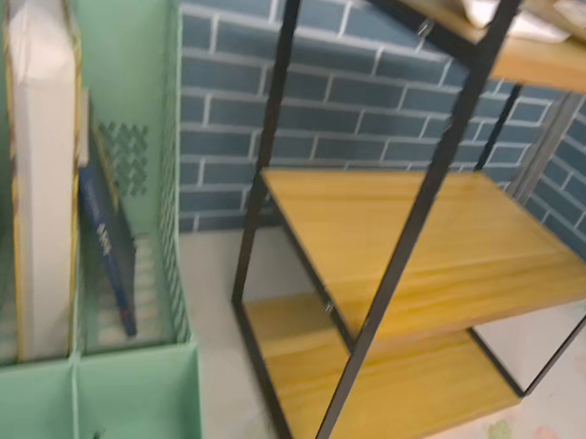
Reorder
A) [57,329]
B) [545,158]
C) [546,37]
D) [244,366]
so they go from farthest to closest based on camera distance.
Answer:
[545,158] → [244,366] → [57,329] → [546,37]

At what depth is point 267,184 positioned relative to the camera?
15.28 inches

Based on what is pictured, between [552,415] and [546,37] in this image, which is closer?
[546,37]

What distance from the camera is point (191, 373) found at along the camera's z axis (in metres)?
0.359

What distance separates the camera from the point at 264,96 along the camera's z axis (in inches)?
21.62

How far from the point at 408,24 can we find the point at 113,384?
0.310 metres

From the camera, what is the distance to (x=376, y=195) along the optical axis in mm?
406

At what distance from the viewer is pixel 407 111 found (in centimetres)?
64.9

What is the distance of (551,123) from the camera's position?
76.3cm

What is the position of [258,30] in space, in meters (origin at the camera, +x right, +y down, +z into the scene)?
(-0.035, -0.196, 0.502)

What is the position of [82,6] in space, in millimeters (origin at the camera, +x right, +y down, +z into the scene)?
(-181, -176, 423)

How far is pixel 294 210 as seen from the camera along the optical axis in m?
0.359

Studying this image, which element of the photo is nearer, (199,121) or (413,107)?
(199,121)

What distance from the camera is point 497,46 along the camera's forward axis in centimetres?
16.6

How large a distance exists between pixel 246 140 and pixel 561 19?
0.388m

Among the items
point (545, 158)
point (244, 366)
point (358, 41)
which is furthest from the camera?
point (545, 158)

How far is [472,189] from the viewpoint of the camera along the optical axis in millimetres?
466

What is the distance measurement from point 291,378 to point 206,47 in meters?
0.337

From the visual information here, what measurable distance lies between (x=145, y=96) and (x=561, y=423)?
1.882 ft

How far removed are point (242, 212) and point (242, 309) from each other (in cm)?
17.8

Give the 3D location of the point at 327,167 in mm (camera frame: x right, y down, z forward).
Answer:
(55, -71, 650)

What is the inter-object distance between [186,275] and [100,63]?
0.224 meters

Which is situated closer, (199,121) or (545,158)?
(199,121)
